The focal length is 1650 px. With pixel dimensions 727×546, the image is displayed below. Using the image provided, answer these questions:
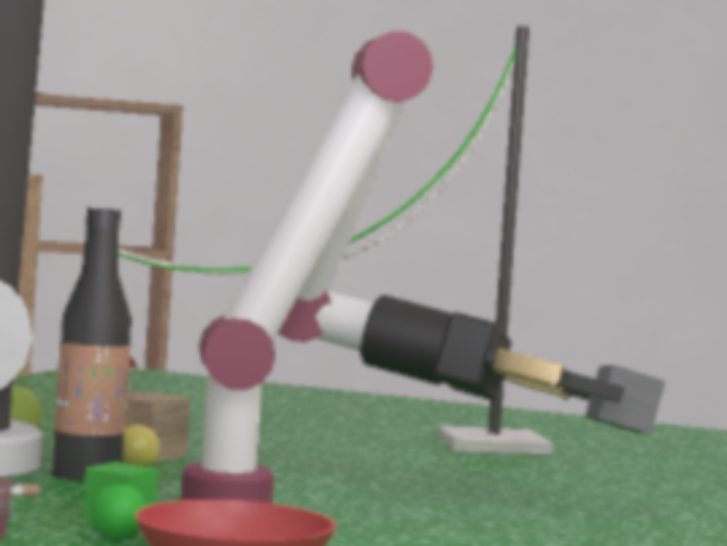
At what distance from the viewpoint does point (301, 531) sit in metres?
1.145

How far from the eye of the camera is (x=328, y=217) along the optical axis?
1.287 meters

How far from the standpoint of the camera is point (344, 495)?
4.623 ft

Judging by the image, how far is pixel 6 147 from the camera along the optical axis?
1.380 metres

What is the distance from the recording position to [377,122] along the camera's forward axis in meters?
1.287

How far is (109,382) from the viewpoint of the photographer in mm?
1392

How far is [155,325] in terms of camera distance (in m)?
2.601
